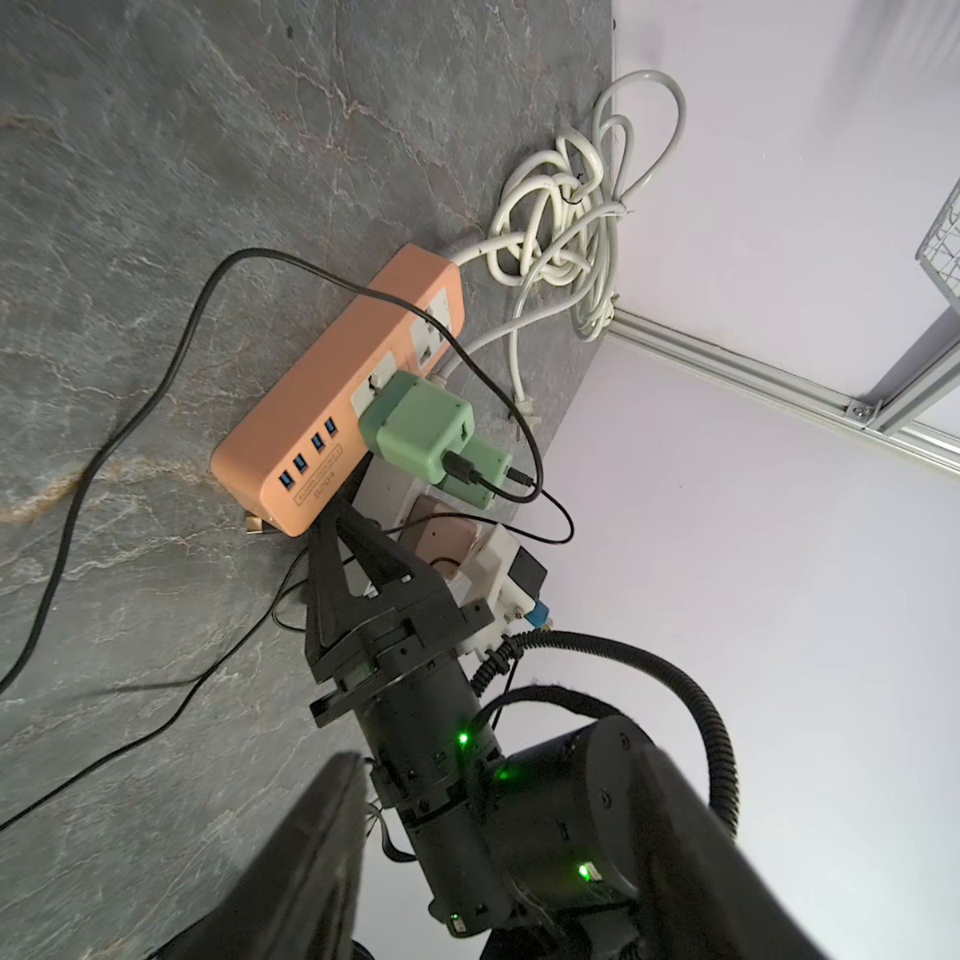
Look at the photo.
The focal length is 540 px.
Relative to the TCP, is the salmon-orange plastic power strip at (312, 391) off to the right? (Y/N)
N

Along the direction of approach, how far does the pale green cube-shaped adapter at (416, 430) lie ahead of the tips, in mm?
The pale green cube-shaped adapter at (416, 430) is 187 mm ahead.

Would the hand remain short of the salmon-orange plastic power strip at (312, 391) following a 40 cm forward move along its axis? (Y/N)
N

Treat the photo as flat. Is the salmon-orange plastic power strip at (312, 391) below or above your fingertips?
The salmon-orange plastic power strip at (312, 391) appears above the fingertips in the photo.

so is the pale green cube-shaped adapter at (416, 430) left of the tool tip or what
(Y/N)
Y

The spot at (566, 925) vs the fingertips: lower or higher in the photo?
The spot at (566, 925) is lower in the photo.

